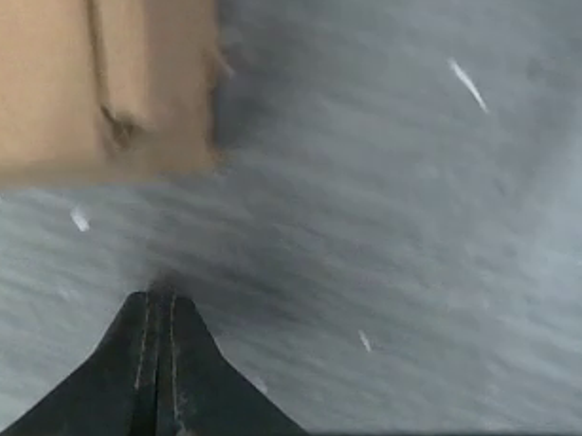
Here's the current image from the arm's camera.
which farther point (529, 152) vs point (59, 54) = Point (529, 152).
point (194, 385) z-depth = 0.095m.
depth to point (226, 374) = 0.100m.
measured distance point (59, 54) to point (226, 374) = 0.047m.
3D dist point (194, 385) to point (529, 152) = 0.078m.
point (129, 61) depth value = 0.084m.
